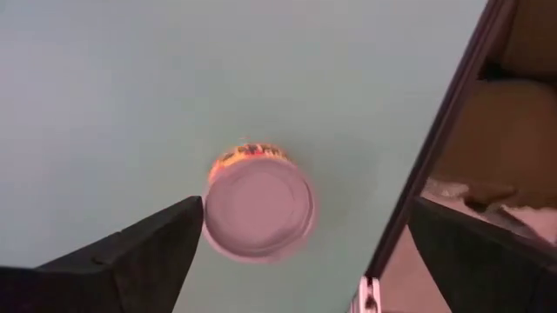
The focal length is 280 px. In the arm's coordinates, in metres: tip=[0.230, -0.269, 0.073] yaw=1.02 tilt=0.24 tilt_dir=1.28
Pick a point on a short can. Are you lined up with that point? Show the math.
Short can: pixel (259, 211)
Where the gripper would land: (280, 170)
Error right in the picture ≈ -0.013 m
Error up in the picture ≈ -0.023 m
Picture right, in the arm's axes = (cos(yaw), sin(yaw)) = (cos(1.02), sin(1.02)) = (0.523, 0.852)
Picture up, in the arm's axes = (-sin(yaw), cos(yaw)) = (-0.852, 0.523)
Move = error right × picture right + error up × picture up = -0.013 × (0.523, 0.852) + (-0.023) × (-0.852, 0.523) = (0.013, -0.023) m
Goal = tip + move = (0.230, -0.269) + (0.013, -0.023) = (0.243, -0.292) m
Distance to move = √(0.013² + (-0.023)²) = 0.026 m
Lined up (within 0.02 m)? 0.026 ≥ 0.02, so no
